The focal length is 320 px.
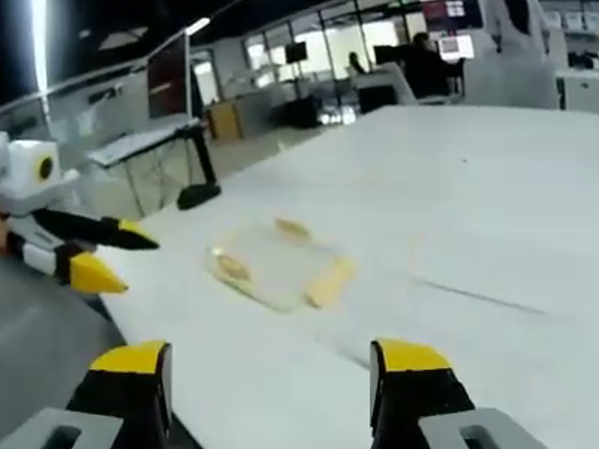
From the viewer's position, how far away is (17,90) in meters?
3.291

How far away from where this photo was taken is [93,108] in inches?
162.79

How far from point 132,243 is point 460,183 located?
475 millimetres

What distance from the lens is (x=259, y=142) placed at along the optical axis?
14.748 ft

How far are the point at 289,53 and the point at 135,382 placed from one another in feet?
17.088

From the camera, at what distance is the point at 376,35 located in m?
4.569

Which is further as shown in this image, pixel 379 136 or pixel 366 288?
pixel 379 136

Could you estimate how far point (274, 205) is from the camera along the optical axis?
0.546 m

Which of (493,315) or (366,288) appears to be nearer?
(493,315)

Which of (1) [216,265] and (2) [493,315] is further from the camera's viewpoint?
(1) [216,265]

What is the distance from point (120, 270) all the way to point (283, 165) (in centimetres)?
46.1

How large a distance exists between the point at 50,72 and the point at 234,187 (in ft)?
17.308

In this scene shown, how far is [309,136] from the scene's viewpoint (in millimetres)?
4269

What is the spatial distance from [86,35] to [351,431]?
503.5 cm

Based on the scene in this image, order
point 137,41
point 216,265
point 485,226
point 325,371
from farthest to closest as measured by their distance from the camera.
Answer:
point 137,41
point 216,265
point 485,226
point 325,371

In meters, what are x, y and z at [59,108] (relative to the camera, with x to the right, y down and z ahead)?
(-3.906, -1.828, 3.835)

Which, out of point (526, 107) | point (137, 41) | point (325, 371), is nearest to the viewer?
point (325, 371)

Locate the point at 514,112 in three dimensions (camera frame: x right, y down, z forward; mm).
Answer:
(715, -338, 819)

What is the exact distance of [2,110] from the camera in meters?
3.191

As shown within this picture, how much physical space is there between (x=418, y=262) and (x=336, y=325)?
4.67 inches

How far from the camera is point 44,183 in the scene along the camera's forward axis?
23.0 centimetres

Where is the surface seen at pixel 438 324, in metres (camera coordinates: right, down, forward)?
(0.121, 0.088, 0.248)

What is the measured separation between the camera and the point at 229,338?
0.928 ft
